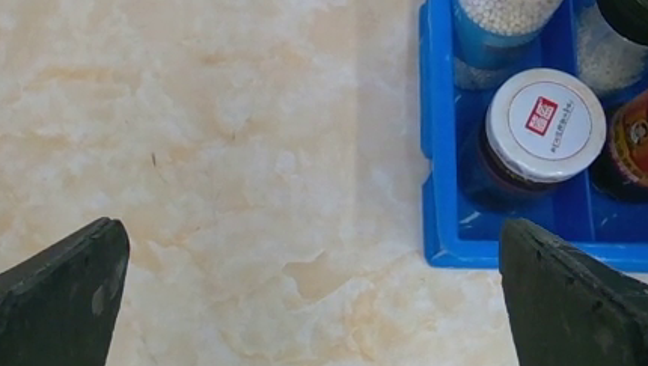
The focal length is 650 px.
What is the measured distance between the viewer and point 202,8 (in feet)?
1.54

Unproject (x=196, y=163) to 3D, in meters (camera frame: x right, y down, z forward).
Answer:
(-0.087, -0.014, 0.442)

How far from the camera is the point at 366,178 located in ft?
1.45

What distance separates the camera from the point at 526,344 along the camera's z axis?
13.3 centimetres

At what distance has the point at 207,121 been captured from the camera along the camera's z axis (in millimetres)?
449

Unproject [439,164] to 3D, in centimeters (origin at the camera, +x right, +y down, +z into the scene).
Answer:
(6.3, -1.0, 35.8)

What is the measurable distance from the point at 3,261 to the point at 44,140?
0.09 m

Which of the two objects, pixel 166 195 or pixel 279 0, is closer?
pixel 166 195

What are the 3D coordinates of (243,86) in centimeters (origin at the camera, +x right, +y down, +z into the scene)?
(-5.7, -6.8, 45.5)

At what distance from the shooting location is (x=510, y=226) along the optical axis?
14.5cm

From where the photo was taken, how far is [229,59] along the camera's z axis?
460mm

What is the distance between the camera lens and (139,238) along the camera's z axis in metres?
0.43

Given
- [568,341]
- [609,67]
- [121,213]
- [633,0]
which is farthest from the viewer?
[121,213]

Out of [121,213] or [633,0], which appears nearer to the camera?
[633,0]

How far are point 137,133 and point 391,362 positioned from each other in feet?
0.74

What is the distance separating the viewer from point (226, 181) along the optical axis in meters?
0.44

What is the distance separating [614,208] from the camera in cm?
42.9

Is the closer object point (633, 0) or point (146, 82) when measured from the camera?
point (633, 0)

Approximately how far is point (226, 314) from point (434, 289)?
13.4 centimetres

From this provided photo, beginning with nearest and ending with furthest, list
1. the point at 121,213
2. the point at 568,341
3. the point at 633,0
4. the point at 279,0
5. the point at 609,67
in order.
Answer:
the point at 568,341 < the point at 633,0 < the point at 609,67 < the point at 121,213 < the point at 279,0

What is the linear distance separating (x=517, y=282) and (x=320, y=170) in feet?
1.01

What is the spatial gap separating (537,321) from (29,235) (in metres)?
0.38

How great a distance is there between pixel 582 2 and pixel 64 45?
0.35 m
